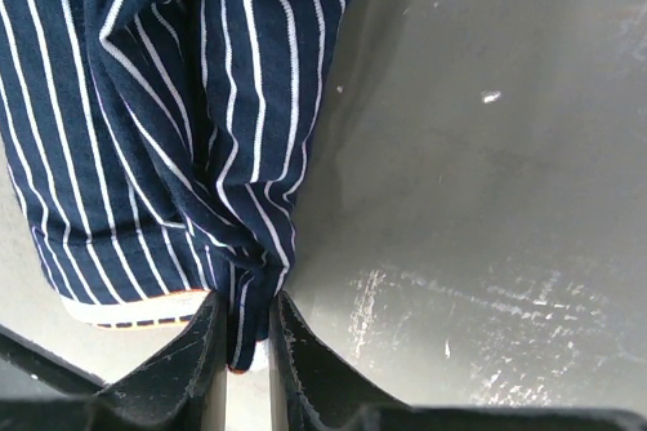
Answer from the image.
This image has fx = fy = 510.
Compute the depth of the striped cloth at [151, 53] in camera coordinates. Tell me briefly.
Looks like 102 millimeters.

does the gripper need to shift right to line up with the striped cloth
no

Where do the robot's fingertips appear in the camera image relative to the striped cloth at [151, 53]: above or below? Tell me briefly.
The robot's fingertips appear below the striped cloth at [151, 53] in the camera image.

